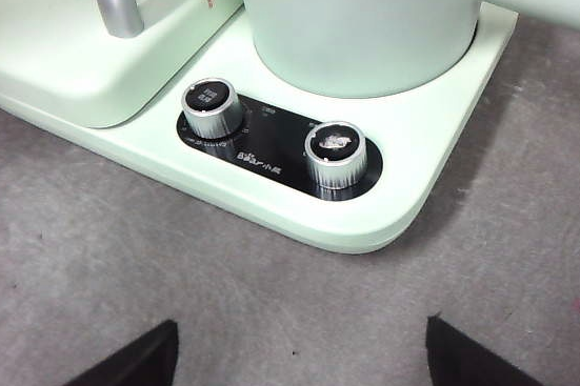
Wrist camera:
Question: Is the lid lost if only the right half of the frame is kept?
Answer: yes

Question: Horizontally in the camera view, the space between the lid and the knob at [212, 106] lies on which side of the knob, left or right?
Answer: left

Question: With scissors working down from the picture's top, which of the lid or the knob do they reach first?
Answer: the lid

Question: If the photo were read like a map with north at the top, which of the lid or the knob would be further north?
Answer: the lid

